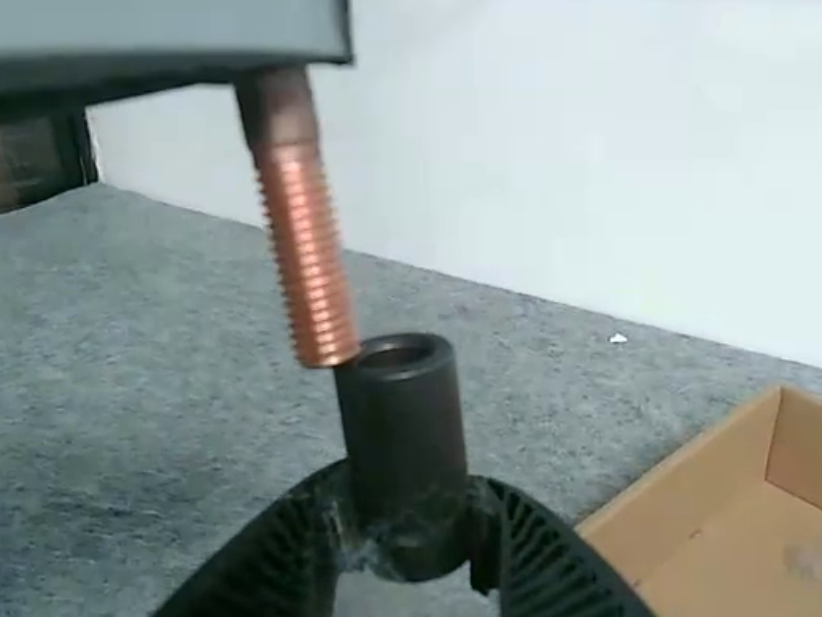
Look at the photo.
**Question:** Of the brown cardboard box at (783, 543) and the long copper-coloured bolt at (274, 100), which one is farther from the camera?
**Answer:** The brown cardboard box is deeper.

